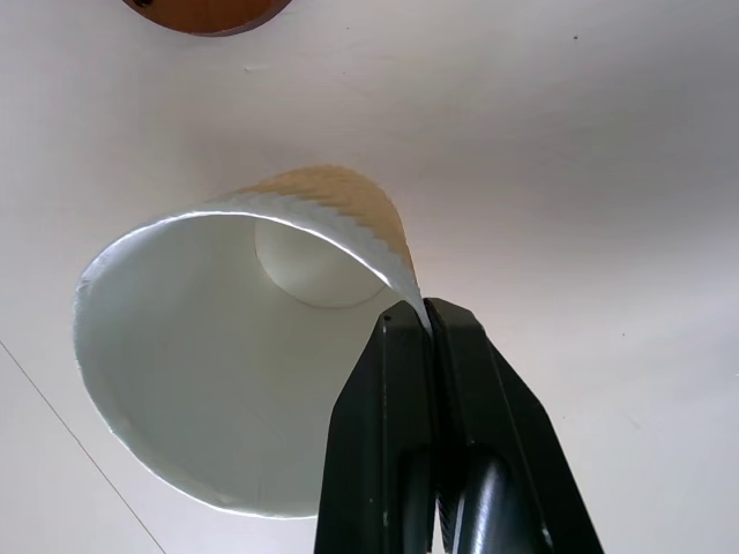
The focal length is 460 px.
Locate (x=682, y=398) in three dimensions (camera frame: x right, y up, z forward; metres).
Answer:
(0.155, -0.060, 0.224)

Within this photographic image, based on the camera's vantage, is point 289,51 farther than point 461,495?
Yes

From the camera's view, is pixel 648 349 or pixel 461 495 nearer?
pixel 461 495

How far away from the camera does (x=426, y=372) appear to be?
7.0 centimetres

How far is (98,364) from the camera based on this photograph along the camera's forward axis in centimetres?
9.3

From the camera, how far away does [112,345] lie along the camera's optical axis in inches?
3.73

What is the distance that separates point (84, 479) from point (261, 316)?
0.890ft

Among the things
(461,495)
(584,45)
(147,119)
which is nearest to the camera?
(461,495)

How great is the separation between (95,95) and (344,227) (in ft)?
0.66

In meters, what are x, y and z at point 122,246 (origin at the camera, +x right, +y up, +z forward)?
(-0.046, 0.006, 0.084)

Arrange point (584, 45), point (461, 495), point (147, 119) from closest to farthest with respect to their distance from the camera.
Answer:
point (461, 495) < point (584, 45) < point (147, 119)

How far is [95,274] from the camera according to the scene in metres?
0.09

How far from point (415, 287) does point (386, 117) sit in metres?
0.13

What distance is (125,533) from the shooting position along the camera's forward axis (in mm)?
342

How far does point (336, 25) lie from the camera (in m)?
0.19

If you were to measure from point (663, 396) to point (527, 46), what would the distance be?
0.18 metres

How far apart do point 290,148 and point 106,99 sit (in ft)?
0.31

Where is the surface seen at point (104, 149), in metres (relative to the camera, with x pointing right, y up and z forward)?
(-0.134, 0.065, 0.226)

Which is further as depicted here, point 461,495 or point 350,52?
point 350,52

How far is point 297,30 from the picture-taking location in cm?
18.9

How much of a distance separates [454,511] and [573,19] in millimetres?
182

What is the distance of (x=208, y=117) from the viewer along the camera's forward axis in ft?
0.69

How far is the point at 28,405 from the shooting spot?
0.31 meters
